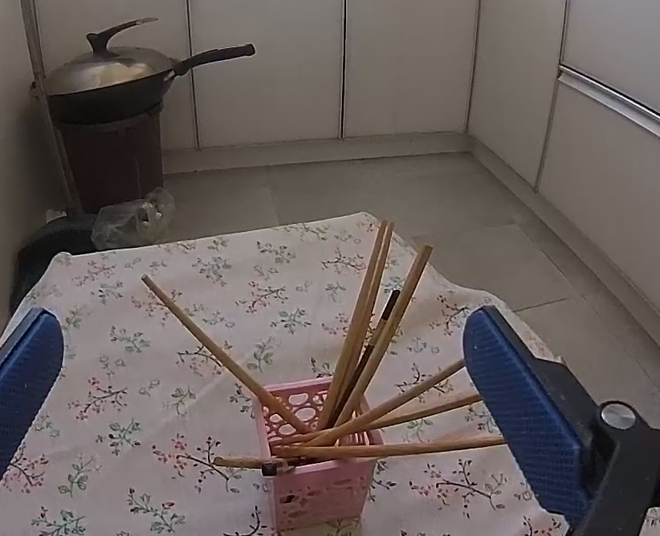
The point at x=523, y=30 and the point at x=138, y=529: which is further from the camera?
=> The point at x=523, y=30
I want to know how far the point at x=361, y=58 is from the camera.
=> Approximately 1249 mm
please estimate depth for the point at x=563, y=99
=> Approximately 991 mm
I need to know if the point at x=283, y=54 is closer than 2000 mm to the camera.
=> Yes
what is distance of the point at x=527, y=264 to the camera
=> Approximately 1079 mm
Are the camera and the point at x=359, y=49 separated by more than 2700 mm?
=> No
